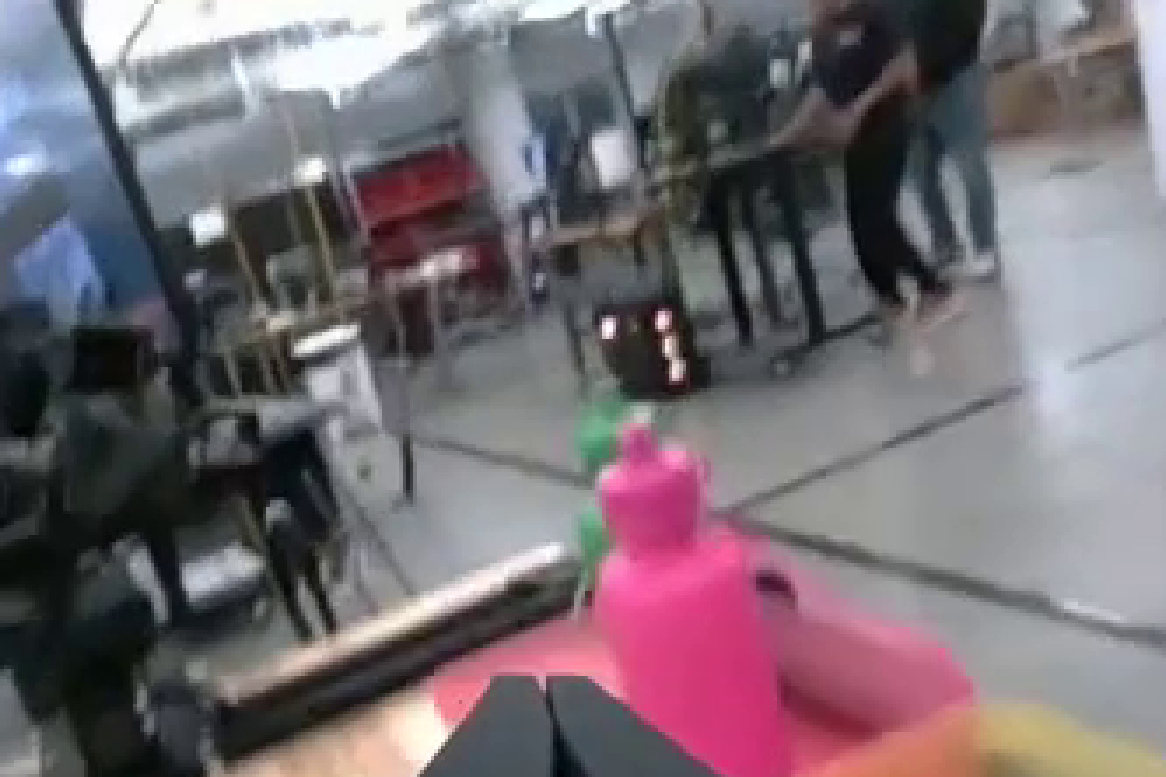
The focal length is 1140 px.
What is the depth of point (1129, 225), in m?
5.701
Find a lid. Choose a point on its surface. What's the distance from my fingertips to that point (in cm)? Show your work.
Where the fingertips would meet: pixel (550, 722), depth ~ 10.9 cm
Lid: pixel (649, 484), depth ~ 51.2 cm
Ahead = object depth - fingertip depth = 51.2 - 10.9 = 40.3 cm
Right of the fingertips ~ 8.4 cm
Down from the fingertips ~ -3.9 cm
Straight-line distance = sqrt(ahead**2 + right**2 + down**2) = sqrt(40.3**2 + 8.4**2 + (-3.9)**2) = 41.4 cm
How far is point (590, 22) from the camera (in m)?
5.513
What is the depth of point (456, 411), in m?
5.773
